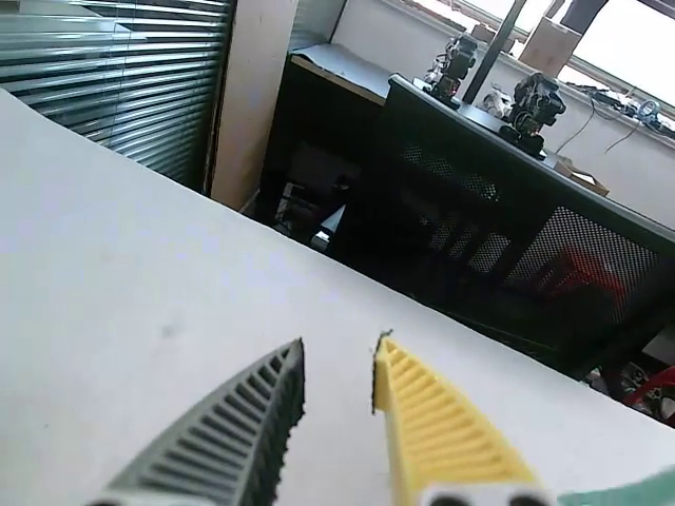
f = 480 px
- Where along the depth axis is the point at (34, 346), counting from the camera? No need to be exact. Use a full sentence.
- In this image, the depth of the point at (34, 346) is roughly 302 millimeters.
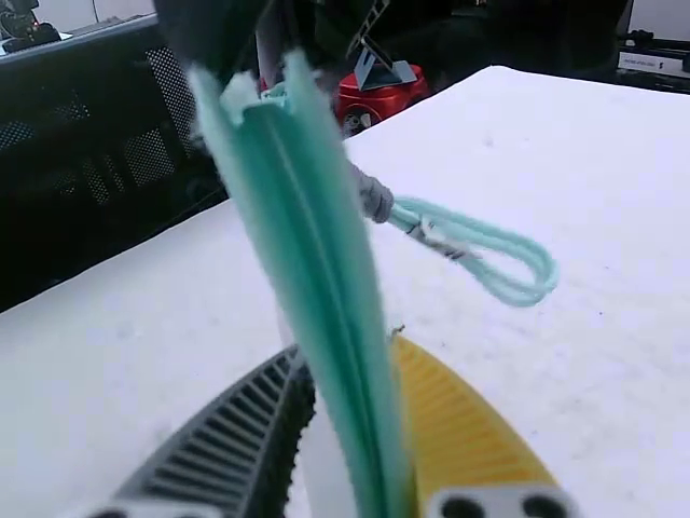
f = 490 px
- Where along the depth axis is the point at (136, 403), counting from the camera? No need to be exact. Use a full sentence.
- In this image, the depth of the point at (136, 403) is roughly 330 millimeters.
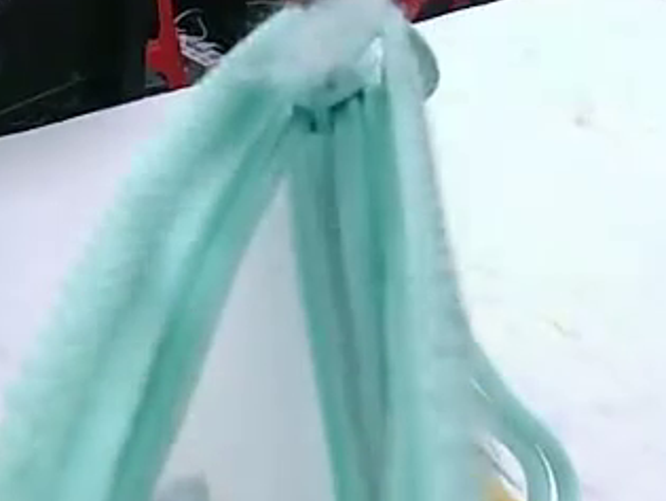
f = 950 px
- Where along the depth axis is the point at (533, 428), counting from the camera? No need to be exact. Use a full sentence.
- In this image, the depth of the point at (533, 428) is roughly 346 millimeters.
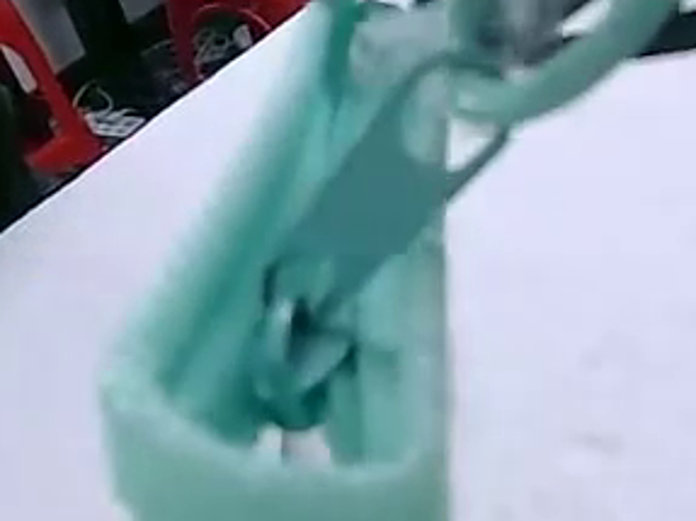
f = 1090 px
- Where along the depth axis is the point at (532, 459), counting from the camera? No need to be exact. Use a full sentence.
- In this image, the depth of the point at (532, 459) is roughly 346 millimeters.
